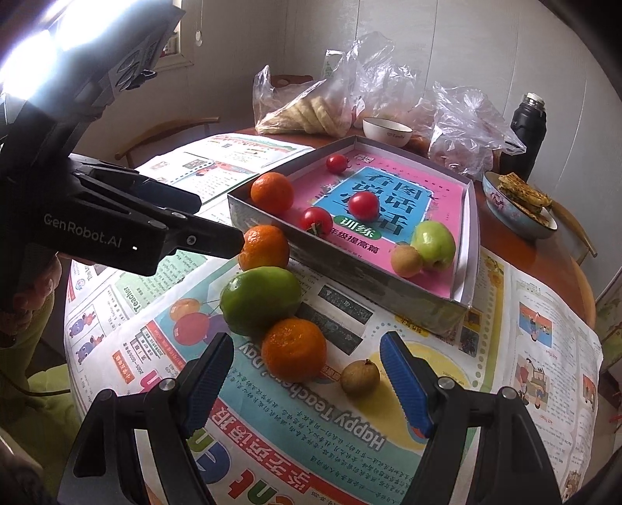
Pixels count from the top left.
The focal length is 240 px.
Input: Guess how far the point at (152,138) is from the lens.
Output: ~726mm
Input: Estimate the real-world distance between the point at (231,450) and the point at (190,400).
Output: ~69mm
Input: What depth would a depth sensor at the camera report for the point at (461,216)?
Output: ~272mm
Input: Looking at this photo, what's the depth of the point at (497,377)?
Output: ~136mm
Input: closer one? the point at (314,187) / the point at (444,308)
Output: The point at (444,308)
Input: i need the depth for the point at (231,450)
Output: ~103mm
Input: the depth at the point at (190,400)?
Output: ~65mm
